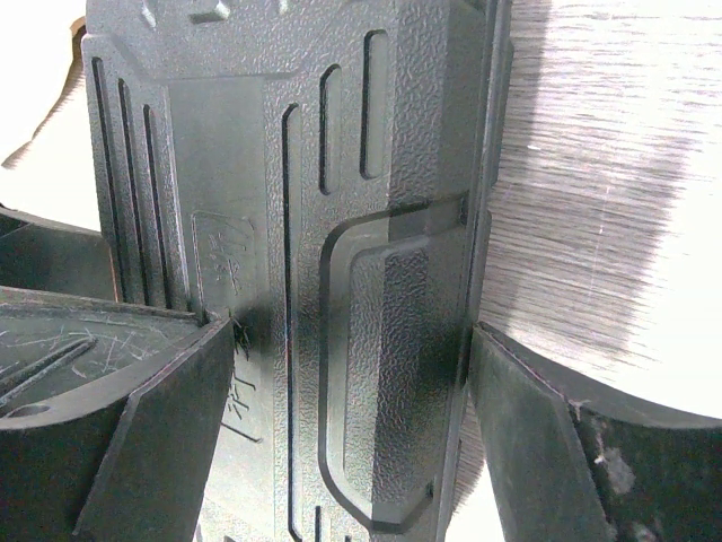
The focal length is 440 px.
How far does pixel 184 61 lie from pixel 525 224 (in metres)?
0.12

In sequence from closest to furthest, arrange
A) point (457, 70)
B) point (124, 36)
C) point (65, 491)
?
1. point (65, 491)
2. point (457, 70)
3. point (124, 36)

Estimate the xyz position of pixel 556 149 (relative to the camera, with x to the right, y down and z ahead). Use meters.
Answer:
(0.064, -0.040, 0.140)

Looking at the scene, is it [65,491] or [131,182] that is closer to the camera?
[65,491]

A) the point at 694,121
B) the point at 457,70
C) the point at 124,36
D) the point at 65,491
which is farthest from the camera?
the point at 124,36

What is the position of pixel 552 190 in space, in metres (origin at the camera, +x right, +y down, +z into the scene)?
(0.064, -0.028, 0.143)

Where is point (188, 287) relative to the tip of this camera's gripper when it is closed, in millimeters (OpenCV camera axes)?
(-56, -14, 5)

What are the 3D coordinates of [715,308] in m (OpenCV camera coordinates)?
(0.105, 0.009, 0.127)

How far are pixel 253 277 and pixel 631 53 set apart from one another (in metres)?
0.13

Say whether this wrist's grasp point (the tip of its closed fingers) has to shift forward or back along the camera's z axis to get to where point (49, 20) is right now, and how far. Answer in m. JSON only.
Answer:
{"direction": "forward", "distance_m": 0.092}

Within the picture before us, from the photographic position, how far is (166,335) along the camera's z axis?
0.15 metres

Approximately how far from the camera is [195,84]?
12.9cm

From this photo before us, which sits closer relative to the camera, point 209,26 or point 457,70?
point 457,70

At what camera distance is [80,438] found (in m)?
0.07

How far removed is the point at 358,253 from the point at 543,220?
7.4cm

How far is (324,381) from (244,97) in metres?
0.08

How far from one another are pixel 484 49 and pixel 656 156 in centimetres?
6.5

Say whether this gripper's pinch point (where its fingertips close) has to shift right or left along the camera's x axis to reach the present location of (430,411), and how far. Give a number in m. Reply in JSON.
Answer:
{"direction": "right", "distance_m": 0.024}

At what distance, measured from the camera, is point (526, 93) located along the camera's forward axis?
140 millimetres

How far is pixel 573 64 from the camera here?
0.432 ft

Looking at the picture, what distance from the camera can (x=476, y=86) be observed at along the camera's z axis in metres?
0.10

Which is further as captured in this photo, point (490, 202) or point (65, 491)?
point (490, 202)

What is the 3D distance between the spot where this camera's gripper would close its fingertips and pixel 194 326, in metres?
0.05

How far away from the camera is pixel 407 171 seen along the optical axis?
0.10 meters

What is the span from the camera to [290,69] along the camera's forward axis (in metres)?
0.11

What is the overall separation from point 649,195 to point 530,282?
0.144 feet

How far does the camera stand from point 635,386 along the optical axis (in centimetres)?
14.4
